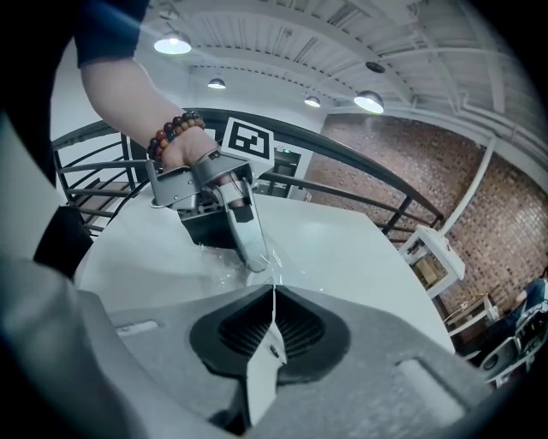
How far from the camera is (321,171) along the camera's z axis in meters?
4.664

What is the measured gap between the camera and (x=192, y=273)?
0.166m

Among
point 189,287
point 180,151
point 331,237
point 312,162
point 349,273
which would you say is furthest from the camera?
point 312,162

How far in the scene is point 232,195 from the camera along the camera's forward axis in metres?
0.137

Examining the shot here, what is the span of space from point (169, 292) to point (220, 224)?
0.404 feet

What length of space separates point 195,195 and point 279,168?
5697 millimetres

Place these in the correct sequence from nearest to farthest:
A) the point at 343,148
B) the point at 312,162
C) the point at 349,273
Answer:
the point at 349,273, the point at 343,148, the point at 312,162

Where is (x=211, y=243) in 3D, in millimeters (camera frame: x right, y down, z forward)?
(-90, 32, 168)

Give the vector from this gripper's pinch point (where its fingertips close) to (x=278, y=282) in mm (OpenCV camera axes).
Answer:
(12, 46, 89)

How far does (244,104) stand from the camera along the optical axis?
3.460 m

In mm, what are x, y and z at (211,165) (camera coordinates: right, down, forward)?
(-67, -58, 120)

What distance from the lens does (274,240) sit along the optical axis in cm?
26.5

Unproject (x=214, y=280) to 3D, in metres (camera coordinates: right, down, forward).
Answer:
(-0.090, 0.088, 0.169)

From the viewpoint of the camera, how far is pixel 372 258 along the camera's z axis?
29.0cm

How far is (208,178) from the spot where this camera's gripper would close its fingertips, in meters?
0.115

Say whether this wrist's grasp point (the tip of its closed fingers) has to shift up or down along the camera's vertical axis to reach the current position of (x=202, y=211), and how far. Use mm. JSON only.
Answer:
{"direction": "up", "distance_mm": 65}

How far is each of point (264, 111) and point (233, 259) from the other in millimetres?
5274

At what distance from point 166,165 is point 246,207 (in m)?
0.111

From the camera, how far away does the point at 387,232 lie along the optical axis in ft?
3.365

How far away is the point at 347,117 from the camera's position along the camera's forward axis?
10.881 ft

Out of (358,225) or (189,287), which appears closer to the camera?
(189,287)

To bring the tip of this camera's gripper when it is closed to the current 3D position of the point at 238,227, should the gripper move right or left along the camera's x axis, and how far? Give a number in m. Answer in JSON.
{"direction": "left", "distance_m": 0.035}

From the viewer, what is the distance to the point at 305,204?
422 millimetres

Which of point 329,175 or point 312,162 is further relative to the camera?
point 312,162

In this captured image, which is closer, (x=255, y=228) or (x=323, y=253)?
(x=255, y=228)

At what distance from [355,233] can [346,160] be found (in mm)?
380

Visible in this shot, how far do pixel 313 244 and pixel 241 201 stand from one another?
204mm
